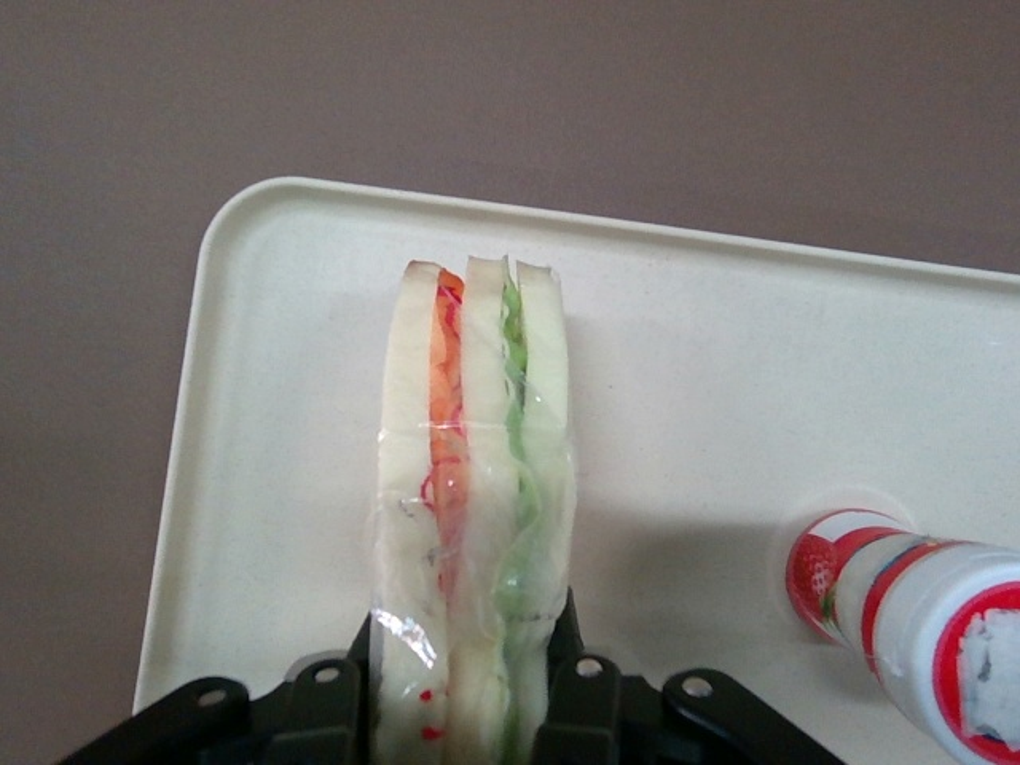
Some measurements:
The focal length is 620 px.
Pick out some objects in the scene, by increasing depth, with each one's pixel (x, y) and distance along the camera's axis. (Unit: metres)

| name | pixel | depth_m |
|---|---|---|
| white red bottle | [936, 622] | 0.148 |
| white tray | [729, 392] | 0.227 |

